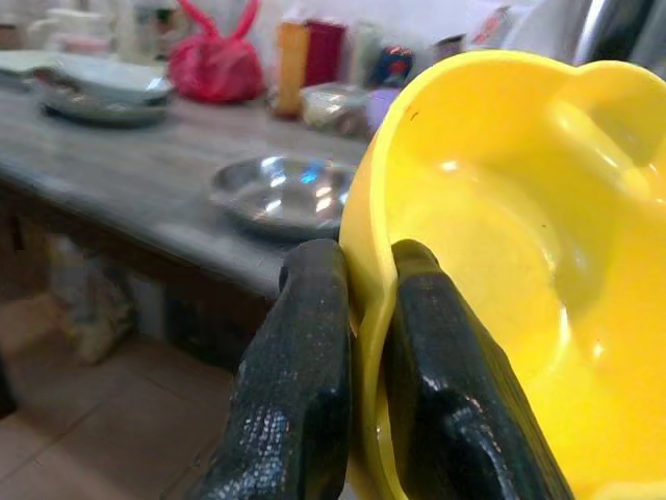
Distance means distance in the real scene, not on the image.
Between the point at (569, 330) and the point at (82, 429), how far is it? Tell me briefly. roughly 1.069 meters
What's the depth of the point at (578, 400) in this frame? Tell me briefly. 0.136 meters.
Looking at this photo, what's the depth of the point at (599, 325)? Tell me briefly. Around 0.147 meters.
